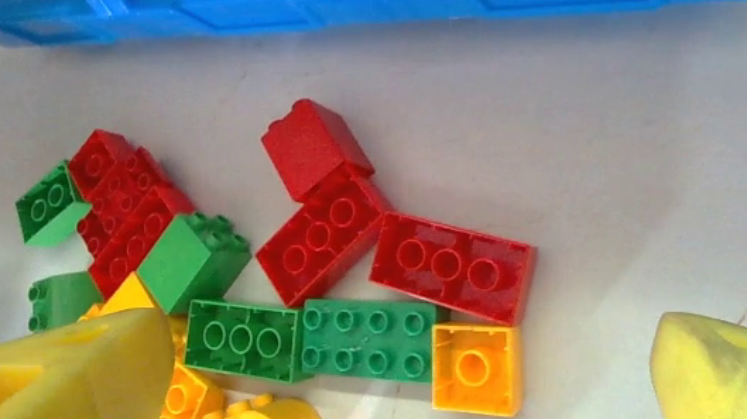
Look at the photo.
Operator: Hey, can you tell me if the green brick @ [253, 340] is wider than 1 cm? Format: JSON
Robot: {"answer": true}
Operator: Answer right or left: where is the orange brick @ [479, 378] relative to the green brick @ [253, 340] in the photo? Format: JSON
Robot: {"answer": "right"}
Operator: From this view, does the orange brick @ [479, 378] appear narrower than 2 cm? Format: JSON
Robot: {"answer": false}
